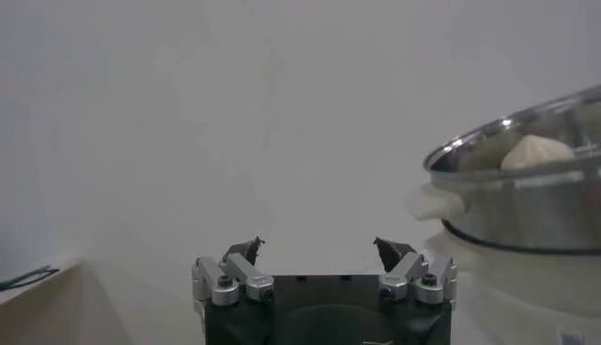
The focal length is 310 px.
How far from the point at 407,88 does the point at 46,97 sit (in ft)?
2.275

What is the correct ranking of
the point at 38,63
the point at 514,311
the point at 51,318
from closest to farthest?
the point at 514,311
the point at 38,63
the point at 51,318

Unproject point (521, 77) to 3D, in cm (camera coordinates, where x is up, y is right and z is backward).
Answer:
(18.7, 42.6, -59.3)

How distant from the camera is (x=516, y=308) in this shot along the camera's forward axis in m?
0.287

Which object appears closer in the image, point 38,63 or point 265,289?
point 265,289

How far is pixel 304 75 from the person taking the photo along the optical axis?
596 millimetres

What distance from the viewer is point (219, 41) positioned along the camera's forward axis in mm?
581

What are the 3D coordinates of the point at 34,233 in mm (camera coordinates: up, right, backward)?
(-122, -541, -618)

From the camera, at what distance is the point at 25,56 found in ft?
1.867

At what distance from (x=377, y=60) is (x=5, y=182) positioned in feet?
2.505

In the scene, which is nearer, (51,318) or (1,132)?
(1,132)

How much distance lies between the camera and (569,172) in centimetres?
21.2

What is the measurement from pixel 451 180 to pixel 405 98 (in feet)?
1.181

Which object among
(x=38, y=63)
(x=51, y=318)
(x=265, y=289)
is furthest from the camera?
(x=51, y=318)

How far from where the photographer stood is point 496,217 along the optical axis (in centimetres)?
26.0

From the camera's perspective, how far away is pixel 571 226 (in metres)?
0.222

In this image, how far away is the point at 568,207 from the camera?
219 millimetres

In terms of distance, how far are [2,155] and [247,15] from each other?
54.4 cm

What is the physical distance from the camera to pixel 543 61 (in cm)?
58.3

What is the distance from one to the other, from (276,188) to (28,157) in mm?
486

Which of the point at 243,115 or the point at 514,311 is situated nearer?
the point at 514,311

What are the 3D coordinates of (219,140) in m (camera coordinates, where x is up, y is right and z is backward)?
(0.066, -0.163, -0.609)

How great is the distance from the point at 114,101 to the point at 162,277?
370 millimetres
